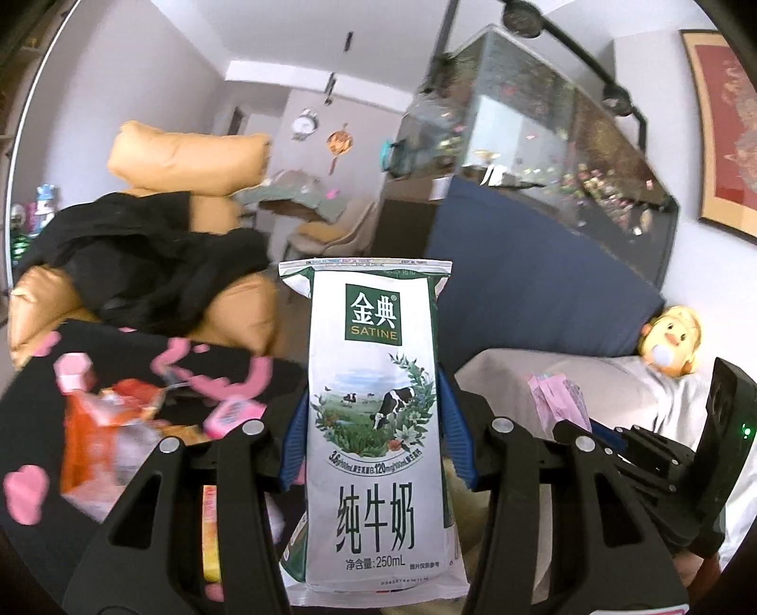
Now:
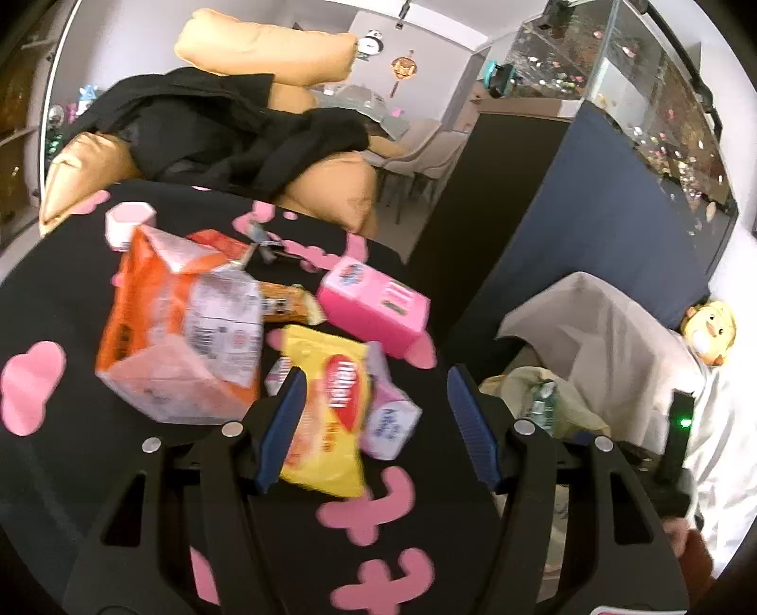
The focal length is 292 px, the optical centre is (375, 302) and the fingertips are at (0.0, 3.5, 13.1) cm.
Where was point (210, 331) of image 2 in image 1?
[130, 468]
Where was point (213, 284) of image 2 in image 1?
[129, 433]
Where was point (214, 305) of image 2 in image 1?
[131, 449]
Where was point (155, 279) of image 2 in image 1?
[89, 429]
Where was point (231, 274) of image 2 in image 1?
[139, 426]
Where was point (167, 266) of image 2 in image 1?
[95, 421]
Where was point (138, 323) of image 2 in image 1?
[84, 461]
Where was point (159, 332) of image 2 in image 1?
[97, 469]
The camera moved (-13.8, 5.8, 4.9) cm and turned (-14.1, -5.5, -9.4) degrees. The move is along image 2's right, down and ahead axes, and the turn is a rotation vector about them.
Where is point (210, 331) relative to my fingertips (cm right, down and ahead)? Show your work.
Same point in image 1: (130, 468)
Lens distortion: too large to triangulate
Depth by eye ≈ 18.9 cm
Right of the camera ≈ -12.2 cm
Down from the camera ≈ 2.1 cm
Offset = (right, down, depth) − fingertips = (-12.2, 2.1, 18.9) − (0.0, 3.5, 13.1) = (-12.2, -1.4, 5.8) cm
Would the fingertips close on that exact spot? no
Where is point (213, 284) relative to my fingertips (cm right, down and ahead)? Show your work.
Same point in image 1: (129, 433)
Lens distortion: too large to triangulate
Depth by eye ≈ 21.2 cm
Right of the camera ≈ -13.3 cm
Down from the camera ≈ -1.5 cm
Offset = (right, down, depth) − fingertips = (-13.3, -1.5, 21.2) − (0.0, 3.5, 13.1) = (-13.3, -5.0, 8.1) cm
Would the fingertips close on that exact spot? no
